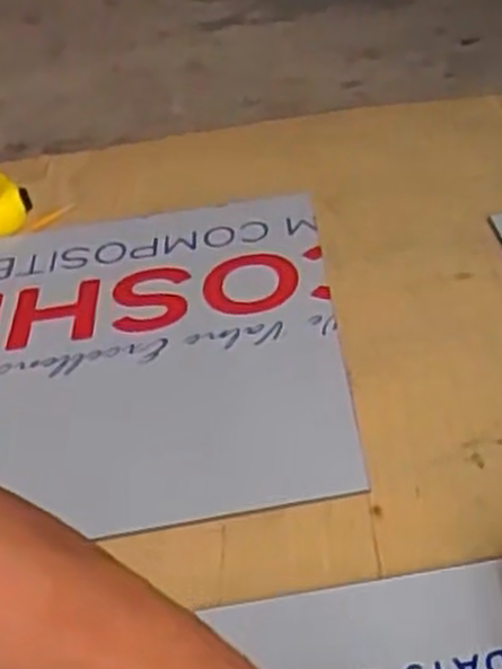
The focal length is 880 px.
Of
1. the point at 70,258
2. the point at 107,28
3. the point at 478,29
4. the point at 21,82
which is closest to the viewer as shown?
the point at 70,258

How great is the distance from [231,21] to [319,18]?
0.403ft

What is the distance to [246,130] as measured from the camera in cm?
93.7

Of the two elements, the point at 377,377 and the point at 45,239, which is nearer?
the point at 377,377

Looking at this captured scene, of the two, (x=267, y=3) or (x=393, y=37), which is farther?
(x=267, y=3)

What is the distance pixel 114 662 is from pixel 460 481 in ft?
0.993

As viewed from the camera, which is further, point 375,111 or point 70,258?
point 375,111

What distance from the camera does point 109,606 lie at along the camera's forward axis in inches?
11.33

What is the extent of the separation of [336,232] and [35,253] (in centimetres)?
26.7

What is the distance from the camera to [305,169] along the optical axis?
2.772 feet

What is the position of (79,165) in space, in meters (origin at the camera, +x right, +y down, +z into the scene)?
(-0.181, -0.182, 0.965)

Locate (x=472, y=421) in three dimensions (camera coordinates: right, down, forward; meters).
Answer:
(0.145, 0.057, 0.568)

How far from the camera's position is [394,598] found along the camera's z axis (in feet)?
1.575

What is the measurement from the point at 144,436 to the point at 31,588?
0.342 metres

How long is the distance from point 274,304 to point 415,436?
17.8 centimetres

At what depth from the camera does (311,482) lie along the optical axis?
1.818 feet

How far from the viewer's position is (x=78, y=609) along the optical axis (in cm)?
28.1

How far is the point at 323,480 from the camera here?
0.554 metres

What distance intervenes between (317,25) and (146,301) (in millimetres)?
635

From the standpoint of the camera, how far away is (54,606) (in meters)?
0.275

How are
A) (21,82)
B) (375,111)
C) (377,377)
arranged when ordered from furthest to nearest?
(21,82) > (375,111) > (377,377)

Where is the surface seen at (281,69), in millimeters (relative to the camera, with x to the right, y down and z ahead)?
(37, -324, 1066)

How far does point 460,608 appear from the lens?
1.535 feet
